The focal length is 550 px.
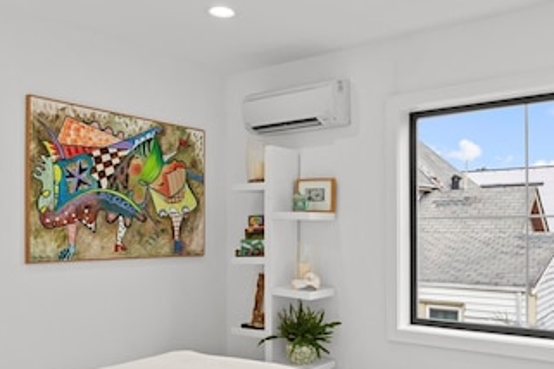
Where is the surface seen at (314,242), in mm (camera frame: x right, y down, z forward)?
(273, 407, 3747)

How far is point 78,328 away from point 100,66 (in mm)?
1597

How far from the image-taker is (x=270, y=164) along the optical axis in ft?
12.2

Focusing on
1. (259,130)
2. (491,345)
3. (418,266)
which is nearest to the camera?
(491,345)

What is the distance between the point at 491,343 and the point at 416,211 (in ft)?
3.16

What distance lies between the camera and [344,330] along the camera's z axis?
11.5 ft

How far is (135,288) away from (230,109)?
4.96 feet

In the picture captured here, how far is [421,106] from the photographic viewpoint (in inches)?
129

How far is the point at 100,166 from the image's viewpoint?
11.5ft

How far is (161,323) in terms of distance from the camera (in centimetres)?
374

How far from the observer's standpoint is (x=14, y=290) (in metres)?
3.10

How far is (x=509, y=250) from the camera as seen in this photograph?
3.07 meters

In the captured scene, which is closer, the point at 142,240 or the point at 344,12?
the point at 344,12

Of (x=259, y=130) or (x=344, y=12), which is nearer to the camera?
(x=344, y=12)

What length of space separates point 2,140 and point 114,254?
885 millimetres

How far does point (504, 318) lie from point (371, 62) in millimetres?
1792

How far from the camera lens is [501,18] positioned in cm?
302

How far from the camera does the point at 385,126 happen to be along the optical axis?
342 centimetres

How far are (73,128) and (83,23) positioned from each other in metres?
0.60

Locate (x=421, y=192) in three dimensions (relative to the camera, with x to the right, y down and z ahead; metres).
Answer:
(0.95, 0.05, 3.46)

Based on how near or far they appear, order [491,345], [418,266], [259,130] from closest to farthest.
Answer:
[491,345], [418,266], [259,130]

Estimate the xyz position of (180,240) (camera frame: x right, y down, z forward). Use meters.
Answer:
(-0.66, 0.41, 3.90)
